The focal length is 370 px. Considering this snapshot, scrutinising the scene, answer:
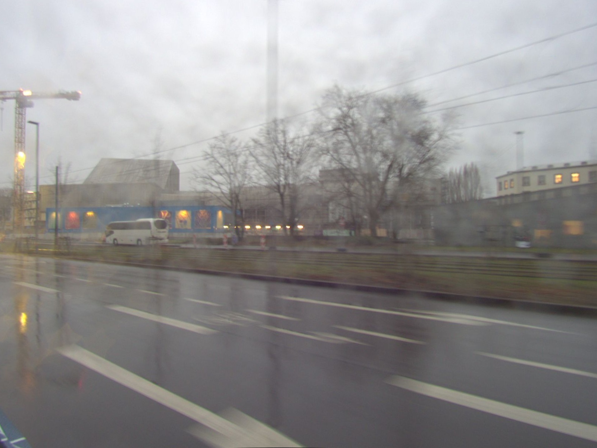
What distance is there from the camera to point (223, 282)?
10.8m

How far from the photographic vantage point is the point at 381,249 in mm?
35163

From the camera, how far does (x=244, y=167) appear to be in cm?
4606

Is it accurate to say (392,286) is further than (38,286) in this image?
No

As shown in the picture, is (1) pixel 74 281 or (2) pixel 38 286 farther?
(1) pixel 74 281

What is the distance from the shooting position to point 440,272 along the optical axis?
11.7 meters

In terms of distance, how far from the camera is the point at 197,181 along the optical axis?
163 ft

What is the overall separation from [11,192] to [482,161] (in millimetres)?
30991

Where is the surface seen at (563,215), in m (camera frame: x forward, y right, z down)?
(33.99, 23.35, -0.77)

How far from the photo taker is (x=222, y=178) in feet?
156

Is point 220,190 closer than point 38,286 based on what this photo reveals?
No

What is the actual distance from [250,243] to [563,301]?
1694 inches

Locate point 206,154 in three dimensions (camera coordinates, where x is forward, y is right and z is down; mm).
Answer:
(48131, -12025, -8900)

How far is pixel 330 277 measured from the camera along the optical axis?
1030cm

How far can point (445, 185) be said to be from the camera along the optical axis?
55.0 meters

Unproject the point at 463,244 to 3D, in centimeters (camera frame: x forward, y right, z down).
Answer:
(3942, 1700, 209)

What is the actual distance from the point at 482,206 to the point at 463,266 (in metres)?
26.9

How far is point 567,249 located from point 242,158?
108 feet

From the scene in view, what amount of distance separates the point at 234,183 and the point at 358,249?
2157cm

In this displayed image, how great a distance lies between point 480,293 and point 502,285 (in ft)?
6.84

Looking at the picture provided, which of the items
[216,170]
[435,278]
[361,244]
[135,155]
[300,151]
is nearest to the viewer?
[435,278]

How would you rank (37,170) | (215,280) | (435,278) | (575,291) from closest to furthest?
(575,291) < (435,278) < (215,280) < (37,170)

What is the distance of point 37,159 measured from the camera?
24.5 meters
